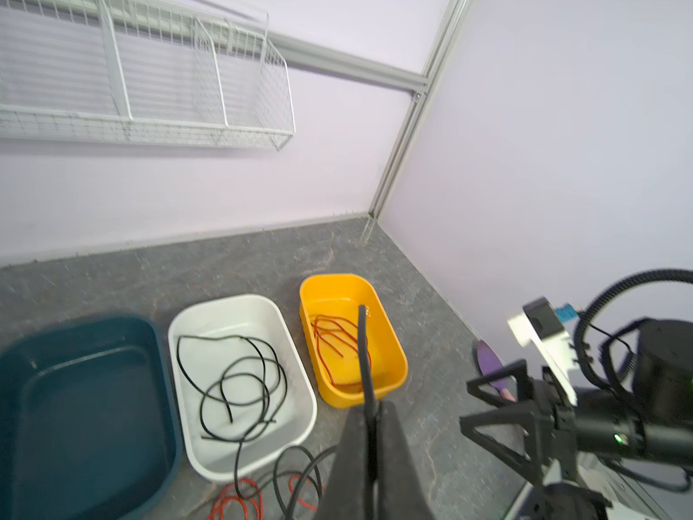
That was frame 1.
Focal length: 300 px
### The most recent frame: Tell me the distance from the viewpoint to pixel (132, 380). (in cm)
45.0 cm

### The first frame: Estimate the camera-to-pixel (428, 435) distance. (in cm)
51.9 cm

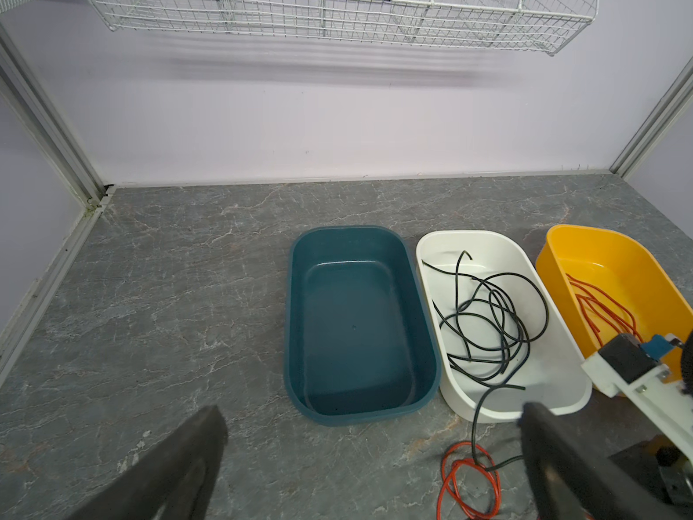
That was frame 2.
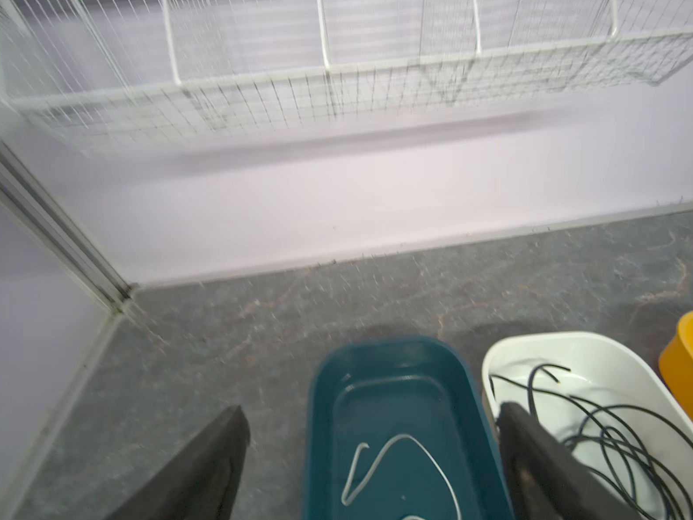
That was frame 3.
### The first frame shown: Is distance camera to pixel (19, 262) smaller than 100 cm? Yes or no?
yes

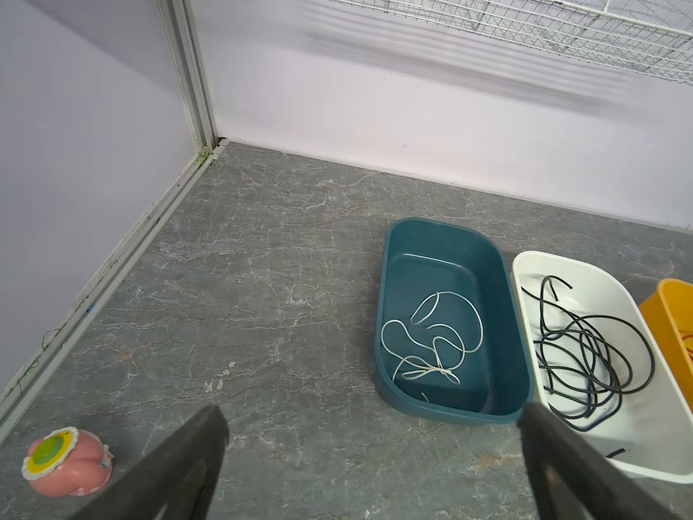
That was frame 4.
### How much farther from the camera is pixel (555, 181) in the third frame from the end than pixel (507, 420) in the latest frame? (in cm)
39.2 cm

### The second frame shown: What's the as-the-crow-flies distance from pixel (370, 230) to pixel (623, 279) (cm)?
42.5 cm

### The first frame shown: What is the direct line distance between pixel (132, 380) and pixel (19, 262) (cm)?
29.9 cm

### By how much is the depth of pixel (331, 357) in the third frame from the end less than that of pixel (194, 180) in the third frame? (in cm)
7.9 cm

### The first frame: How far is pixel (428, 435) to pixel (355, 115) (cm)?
67.6 cm

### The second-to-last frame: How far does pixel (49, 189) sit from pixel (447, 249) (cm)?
60.9 cm

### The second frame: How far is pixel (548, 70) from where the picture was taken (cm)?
54.5 cm

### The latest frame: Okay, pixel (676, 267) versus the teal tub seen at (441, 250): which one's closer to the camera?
the teal tub seen at (441, 250)

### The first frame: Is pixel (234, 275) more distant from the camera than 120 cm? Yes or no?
no

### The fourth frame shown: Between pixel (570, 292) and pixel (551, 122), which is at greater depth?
pixel (551, 122)

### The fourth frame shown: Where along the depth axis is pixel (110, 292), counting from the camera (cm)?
37.5 cm

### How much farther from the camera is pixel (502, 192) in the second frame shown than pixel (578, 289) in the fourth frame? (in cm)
20.1 cm

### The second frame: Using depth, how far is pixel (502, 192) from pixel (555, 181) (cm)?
15.3 cm

